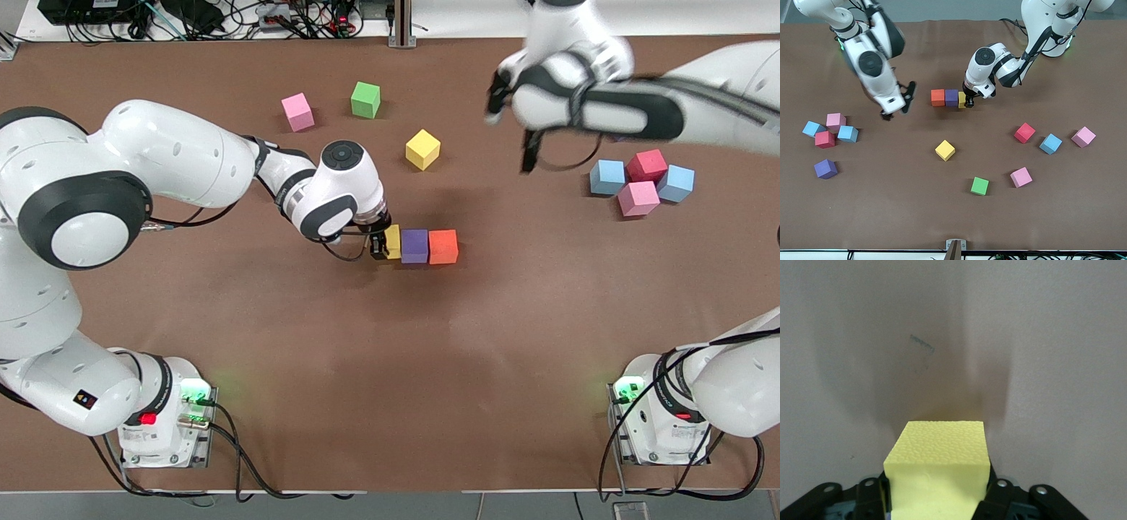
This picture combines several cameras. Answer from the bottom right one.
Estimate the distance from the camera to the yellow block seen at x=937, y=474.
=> 0.119 m
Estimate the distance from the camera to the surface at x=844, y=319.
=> 0.149 m
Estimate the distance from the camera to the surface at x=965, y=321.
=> 0.145 m
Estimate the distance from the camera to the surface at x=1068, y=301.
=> 0.137 m
